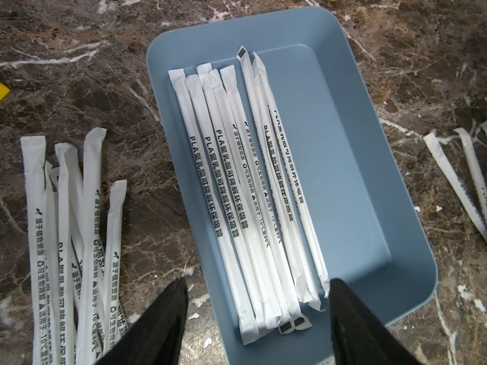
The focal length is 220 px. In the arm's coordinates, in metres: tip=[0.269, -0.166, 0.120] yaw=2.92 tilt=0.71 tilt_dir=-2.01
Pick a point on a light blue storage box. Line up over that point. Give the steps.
Light blue storage box: at (367, 128)
Spot straight below the gripper: (232, 252)
Gap right in the picture ≈ 0.129 m
Gap up in the picture ≈ 0.107 m
Picture right, in the arm's axes = (cos(yaw), sin(yaw)) = (cos(2.92), sin(2.92)) = (-0.976, 0.220)
Picture up, in the arm's axes = (-sin(yaw), cos(yaw)) = (-0.220, -0.976)
Move = gap right × picture right + gap up × picture up = 0.129 × (-0.976, 0.220) + 0.107 × (-0.220, -0.976) = (-0.149, -0.076) m
New position = tip + move = (0.269, -0.166) + (-0.149, -0.076) = (0.120, -0.242) m
Distance to move = √((-0.149)² + (-0.076)²) = 0.167 m
Lined up before the move (within 0.02 m)? 0.167 ≥ 0.02, so no
